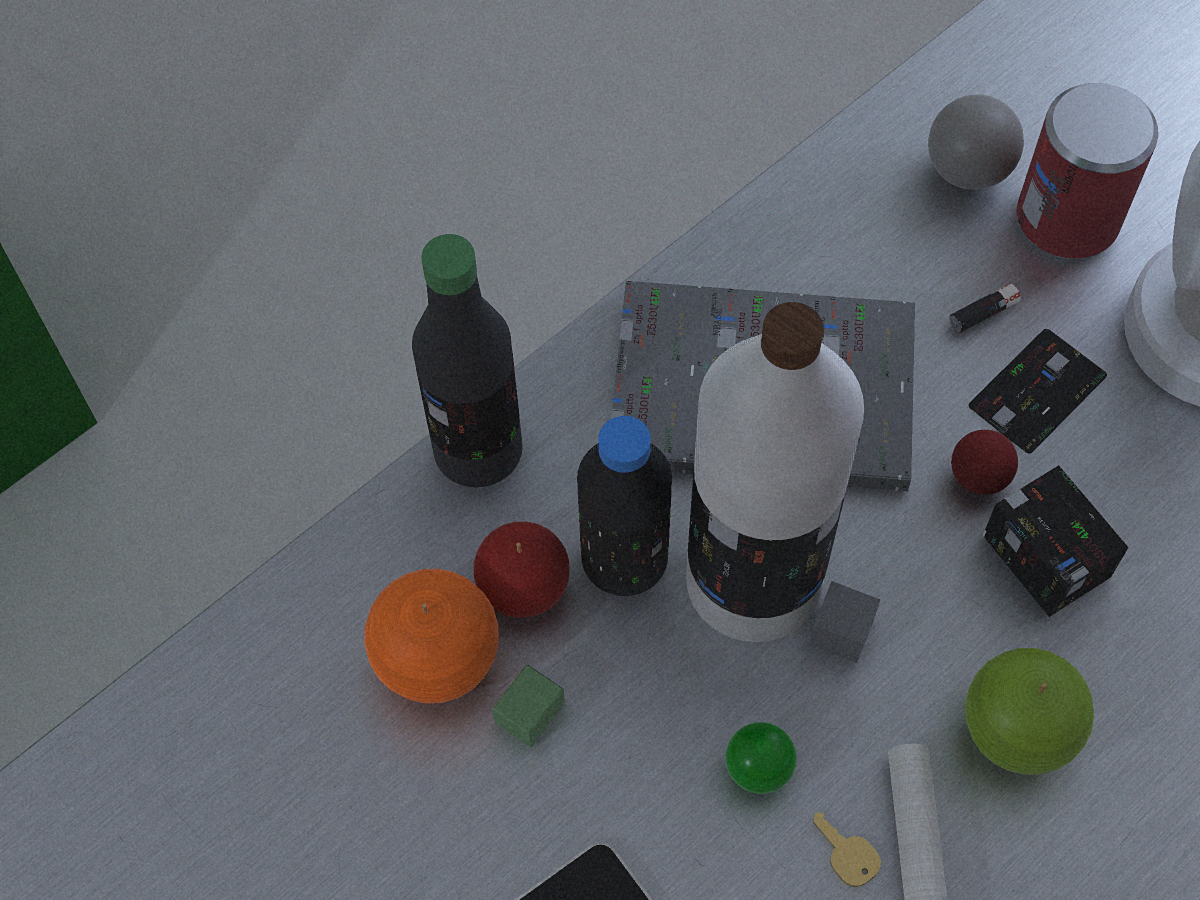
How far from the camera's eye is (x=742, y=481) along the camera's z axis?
0.969 m

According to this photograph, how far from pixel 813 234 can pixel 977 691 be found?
37.3 cm

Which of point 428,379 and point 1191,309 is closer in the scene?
point 428,379

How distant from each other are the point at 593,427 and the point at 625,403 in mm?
29

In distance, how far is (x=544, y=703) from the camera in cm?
111.4

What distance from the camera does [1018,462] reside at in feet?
3.990

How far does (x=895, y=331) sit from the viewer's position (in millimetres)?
1244

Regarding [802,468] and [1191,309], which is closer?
[802,468]

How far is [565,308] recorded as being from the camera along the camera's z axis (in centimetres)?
237.9

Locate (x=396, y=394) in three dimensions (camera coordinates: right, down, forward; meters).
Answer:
(-0.259, -0.071, 2.323)

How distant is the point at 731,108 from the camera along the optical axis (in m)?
2.525

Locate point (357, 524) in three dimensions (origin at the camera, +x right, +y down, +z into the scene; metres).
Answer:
(-0.159, 0.049, 1.201)

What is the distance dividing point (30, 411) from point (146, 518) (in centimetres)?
18.9

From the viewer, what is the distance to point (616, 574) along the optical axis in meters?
1.146

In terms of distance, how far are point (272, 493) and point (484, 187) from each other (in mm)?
522

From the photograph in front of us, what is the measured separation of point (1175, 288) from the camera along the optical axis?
1236 mm
